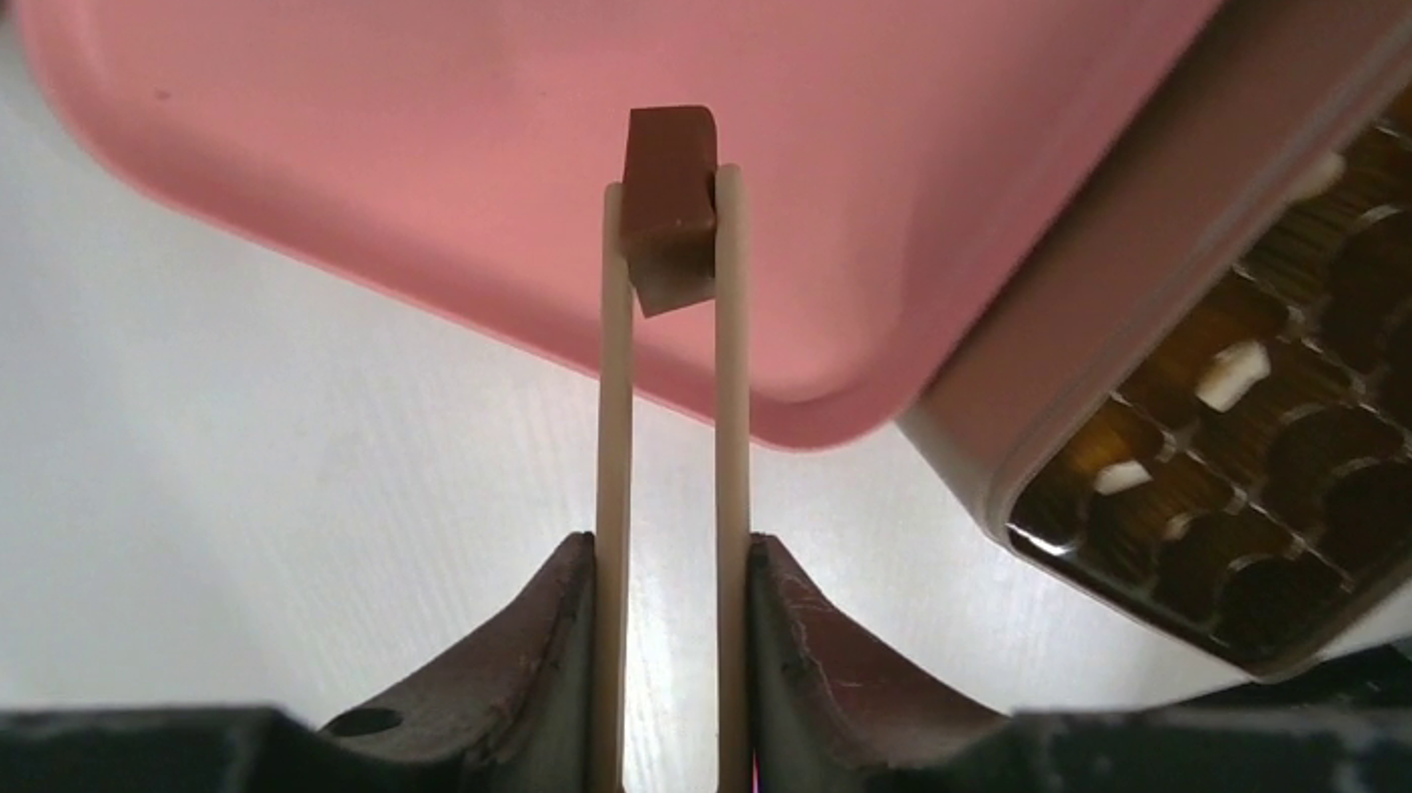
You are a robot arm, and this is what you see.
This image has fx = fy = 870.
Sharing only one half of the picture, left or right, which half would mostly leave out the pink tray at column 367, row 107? right
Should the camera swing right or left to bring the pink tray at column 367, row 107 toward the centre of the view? left
